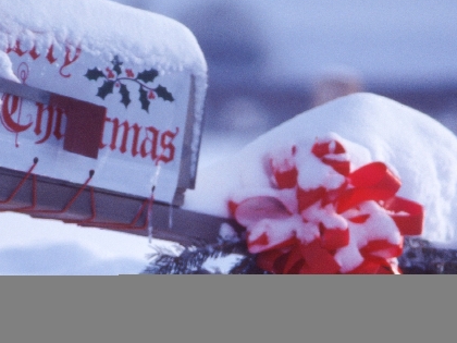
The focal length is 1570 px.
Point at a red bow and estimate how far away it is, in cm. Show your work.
Location: (328, 217)
Endpoints: (234, 217), (421, 215)
Apparent size = sqrt((421 - 234)**2 + (217 - 215)**2) = 187 px
Physical size ~ 26.0 cm
Distance = focal length * physical size / apparent size = 1570 * 26.0 / 187 = 218.3 cm
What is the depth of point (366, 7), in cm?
250.7
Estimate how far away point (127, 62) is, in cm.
202.4
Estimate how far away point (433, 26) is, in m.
2.536
